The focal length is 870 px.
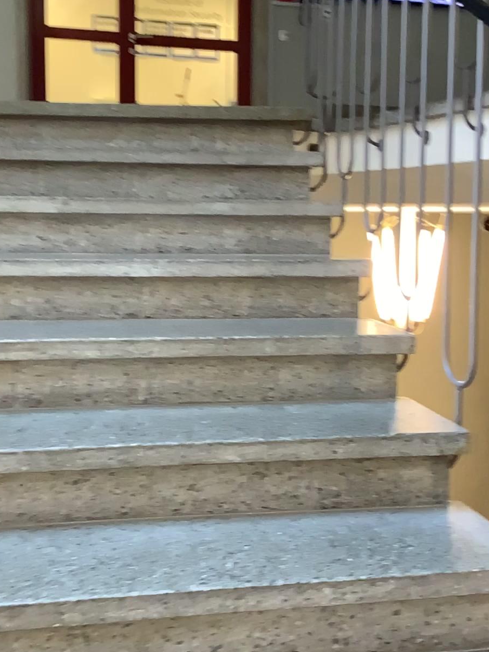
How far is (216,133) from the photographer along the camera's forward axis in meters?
3.05

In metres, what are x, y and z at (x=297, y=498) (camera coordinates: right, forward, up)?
(0.11, 1.83, -0.36)

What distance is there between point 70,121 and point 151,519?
178cm

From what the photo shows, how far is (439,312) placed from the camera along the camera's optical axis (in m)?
2.04

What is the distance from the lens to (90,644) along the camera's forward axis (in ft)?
4.85

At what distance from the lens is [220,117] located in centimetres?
318

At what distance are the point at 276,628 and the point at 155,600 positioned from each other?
0.75 ft

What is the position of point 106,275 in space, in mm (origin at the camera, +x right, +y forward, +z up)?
(-369, 2305, 136)

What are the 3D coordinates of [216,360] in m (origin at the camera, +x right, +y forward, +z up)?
(-0.07, 2.05, -0.08)

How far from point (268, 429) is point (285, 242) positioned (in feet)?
2.62

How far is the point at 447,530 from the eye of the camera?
1.70 meters

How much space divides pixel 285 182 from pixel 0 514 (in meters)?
1.53

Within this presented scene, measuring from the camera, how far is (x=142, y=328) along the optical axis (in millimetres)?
2124

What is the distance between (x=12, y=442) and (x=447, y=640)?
0.92 metres

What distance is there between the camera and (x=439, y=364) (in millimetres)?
2007

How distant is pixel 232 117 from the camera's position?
125 inches

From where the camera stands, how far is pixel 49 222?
2.50 meters
